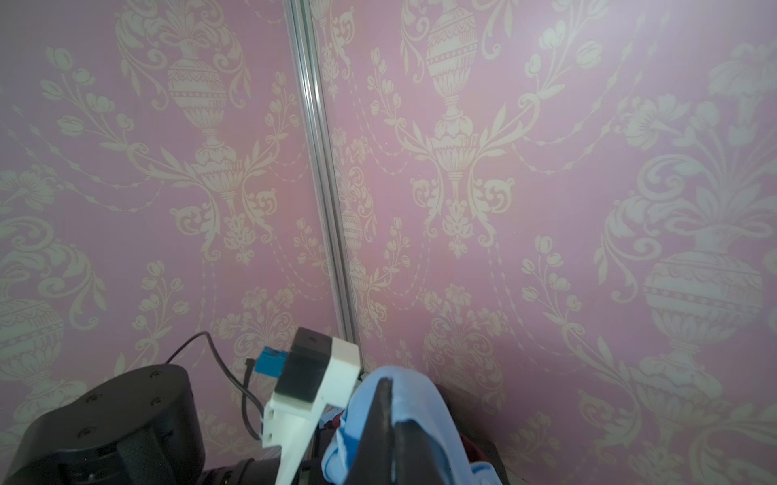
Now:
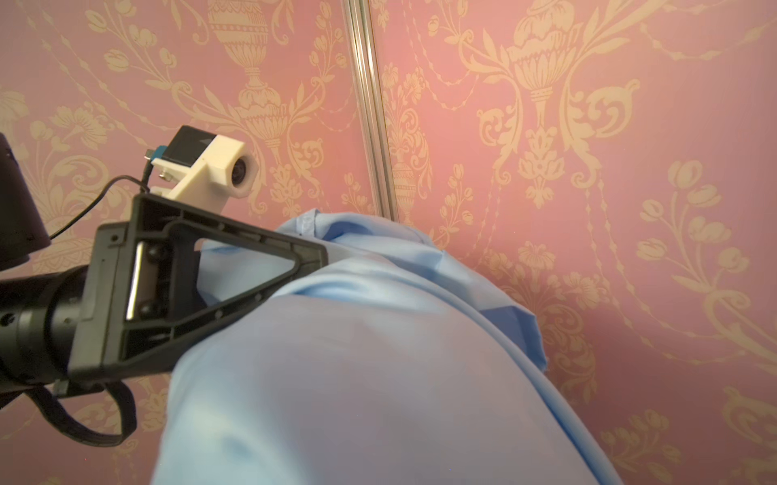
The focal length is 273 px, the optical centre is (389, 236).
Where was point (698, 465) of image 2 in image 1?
[569, 449]
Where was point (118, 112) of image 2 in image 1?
[68, 173]
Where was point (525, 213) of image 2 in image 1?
[449, 261]
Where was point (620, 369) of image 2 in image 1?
[518, 382]
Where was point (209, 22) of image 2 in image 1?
[168, 90]
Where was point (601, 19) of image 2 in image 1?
[489, 134]
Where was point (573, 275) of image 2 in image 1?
[484, 310]
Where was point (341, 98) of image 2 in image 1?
[294, 153]
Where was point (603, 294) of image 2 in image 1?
[503, 325]
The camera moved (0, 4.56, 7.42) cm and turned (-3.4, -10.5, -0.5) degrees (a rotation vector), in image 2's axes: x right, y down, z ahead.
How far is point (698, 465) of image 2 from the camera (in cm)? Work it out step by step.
Match in image 1: (569, 449)
Lens distortion: small, but non-square pixels can throw off triangulation
Depth ~ 31.0 cm
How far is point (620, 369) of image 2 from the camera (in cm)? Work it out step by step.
Match in image 1: (518, 382)
Lens distortion: small, but non-square pixels can throw off triangulation
Depth ~ 34.7 cm
